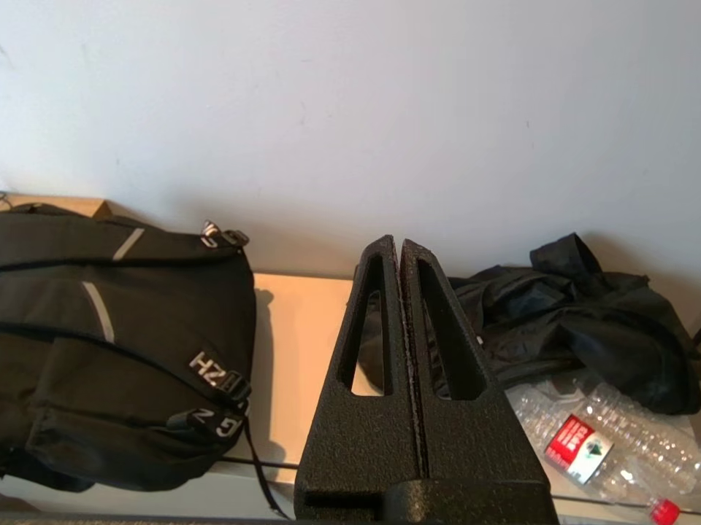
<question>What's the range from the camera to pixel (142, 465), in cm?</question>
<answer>That's 49 centimetres.</answer>
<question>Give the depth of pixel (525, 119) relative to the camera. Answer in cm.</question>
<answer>Approximately 59 centimetres.</answer>
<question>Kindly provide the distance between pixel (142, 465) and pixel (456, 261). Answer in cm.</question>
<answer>roughly 54 centimetres</answer>
